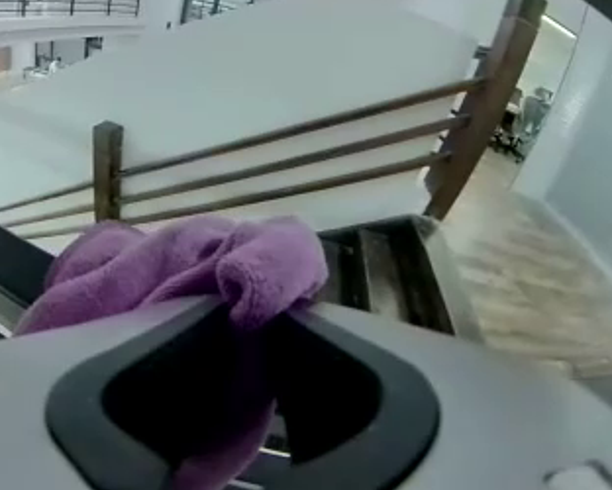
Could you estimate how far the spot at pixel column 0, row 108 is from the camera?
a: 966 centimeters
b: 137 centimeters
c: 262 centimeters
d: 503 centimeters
b: 137 centimeters
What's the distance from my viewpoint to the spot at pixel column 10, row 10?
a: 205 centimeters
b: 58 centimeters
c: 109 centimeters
a: 205 centimeters
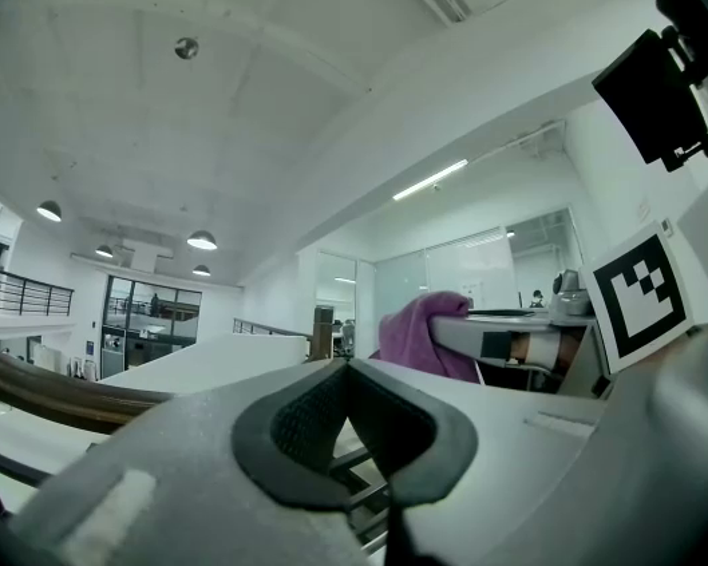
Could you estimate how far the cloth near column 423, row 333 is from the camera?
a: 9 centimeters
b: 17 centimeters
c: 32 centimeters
b: 17 centimeters
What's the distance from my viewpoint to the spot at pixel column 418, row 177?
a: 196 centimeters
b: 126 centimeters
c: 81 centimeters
b: 126 centimeters
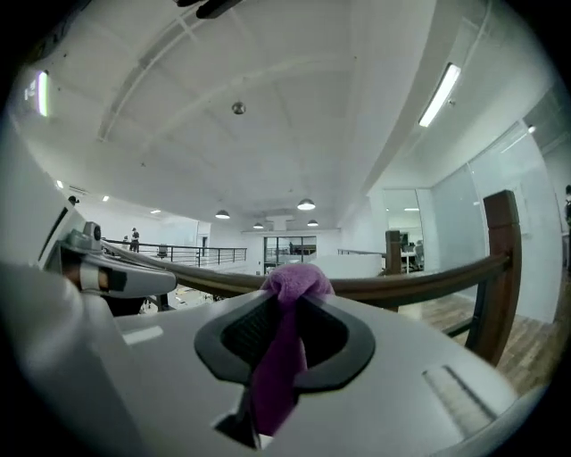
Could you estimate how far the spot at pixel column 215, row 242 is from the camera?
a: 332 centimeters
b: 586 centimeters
b: 586 centimeters
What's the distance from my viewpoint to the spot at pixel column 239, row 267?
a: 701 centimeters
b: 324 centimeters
a: 701 centimeters
